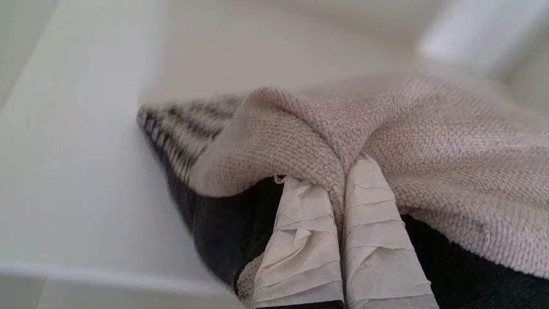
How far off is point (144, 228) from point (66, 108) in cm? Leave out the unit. 13.2
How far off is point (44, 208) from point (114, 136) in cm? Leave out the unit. 8.8
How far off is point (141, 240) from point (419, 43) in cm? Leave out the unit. 52.1
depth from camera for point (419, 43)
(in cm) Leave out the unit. 65.7
